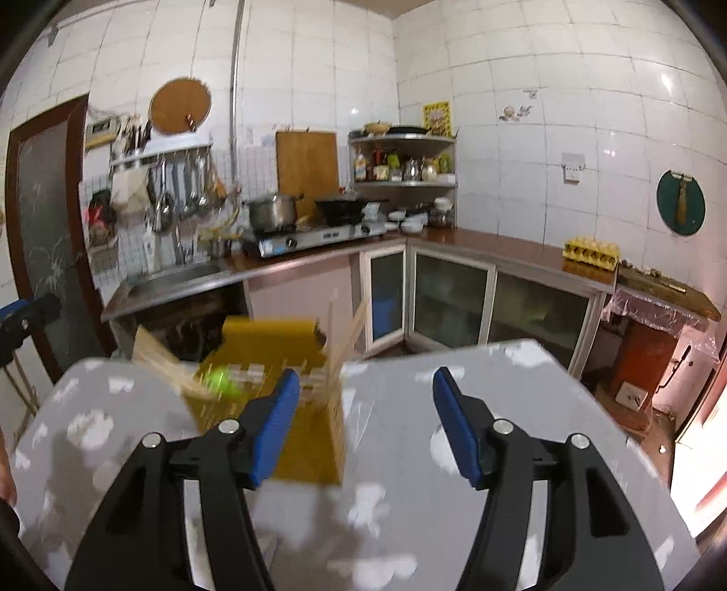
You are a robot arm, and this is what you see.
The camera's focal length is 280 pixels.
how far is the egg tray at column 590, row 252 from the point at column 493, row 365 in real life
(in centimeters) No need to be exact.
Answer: I'd say 106 cm.
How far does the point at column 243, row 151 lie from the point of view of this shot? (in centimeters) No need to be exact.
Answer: It's about 135 cm away.
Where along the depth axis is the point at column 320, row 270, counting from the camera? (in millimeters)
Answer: About 1310 mm from the camera.
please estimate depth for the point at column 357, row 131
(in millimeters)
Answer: It's 1708 mm away.
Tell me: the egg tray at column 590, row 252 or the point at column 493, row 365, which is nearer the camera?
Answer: Pretty sure it's the point at column 493, row 365.
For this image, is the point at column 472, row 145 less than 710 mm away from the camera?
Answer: No.
